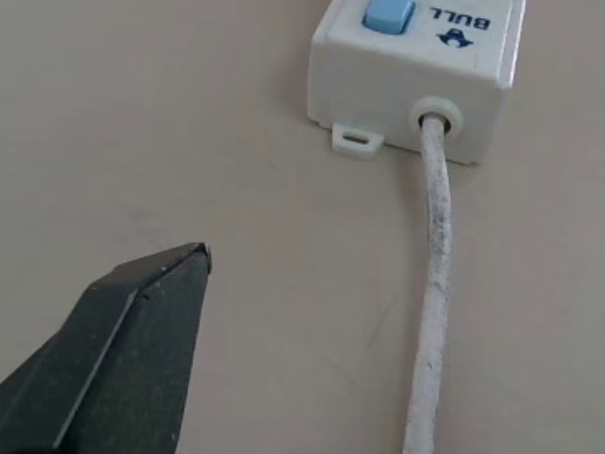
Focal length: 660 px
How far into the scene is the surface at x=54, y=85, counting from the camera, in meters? about 0.214 meters
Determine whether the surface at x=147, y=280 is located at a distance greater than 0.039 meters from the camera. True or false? true
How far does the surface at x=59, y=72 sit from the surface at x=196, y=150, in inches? about 2.3 inches
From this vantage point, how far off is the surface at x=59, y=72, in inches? about 8.6 inches
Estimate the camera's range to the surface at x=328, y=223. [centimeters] about 18.1 centimeters
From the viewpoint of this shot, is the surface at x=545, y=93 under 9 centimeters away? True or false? false
